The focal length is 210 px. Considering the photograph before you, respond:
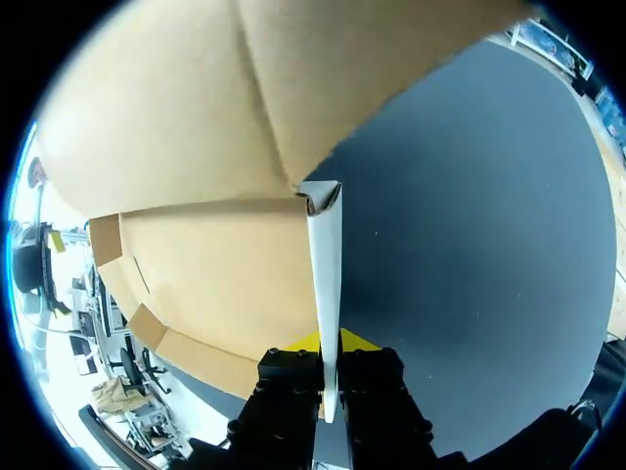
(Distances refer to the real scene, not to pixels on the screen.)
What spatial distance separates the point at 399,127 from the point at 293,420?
0.22m

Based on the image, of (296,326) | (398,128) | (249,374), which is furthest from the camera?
(398,128)

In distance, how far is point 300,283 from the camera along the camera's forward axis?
0.10m

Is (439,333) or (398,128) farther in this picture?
(398,128)

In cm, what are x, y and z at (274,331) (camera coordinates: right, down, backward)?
(-3.5, 5.3, -12.5)

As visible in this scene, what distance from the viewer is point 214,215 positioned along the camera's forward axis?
9.9 cm

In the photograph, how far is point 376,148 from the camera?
0.17m

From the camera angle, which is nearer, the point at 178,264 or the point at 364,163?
the point at 178,264

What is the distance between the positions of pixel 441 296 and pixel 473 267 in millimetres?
38

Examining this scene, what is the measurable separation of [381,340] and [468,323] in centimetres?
7.8

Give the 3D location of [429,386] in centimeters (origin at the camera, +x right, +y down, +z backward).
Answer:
(9.4, 12.4, -14.2)

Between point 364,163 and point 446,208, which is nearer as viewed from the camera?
point 446,208

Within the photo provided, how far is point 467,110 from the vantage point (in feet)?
0.47

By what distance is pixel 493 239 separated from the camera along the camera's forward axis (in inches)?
5.34

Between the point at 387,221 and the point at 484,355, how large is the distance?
156 mm

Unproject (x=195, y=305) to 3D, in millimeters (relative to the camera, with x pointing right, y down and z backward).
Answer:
(-107, 44, -137)

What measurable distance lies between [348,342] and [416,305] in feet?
0.29

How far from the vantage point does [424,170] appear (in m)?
0.16

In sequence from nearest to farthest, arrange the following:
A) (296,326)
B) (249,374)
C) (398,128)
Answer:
(296,326), (249,374), (398,128)

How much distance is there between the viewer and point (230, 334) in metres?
0.14

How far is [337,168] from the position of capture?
0.600 feet

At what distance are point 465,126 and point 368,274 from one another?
18.1 cm

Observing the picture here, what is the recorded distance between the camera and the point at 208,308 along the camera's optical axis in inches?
5.24
